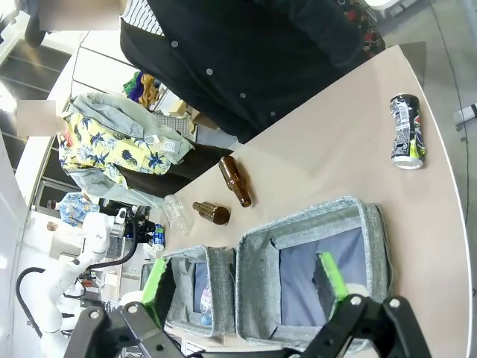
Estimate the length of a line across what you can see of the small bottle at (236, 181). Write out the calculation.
Real span: about 5.0 cm
Edge pixels: (227, 186), (244, 177)
Span in pixels = sqrt((244 - 227)^2 + (186 - 177)^2) = 19 px
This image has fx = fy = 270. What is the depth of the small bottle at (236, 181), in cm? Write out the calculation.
Distance from the camera = focal length * real span / span in pixels = 270 * 5.0 / 19 = 71.1 cm
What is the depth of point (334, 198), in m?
0.478
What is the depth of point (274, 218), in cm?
60.1
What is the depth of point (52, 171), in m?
5.271
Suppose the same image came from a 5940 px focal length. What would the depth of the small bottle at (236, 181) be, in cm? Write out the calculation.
Distance from the camera = focal length * real span / span in pixels = 5940 * 5.0 / 19 = 1563.2 cm
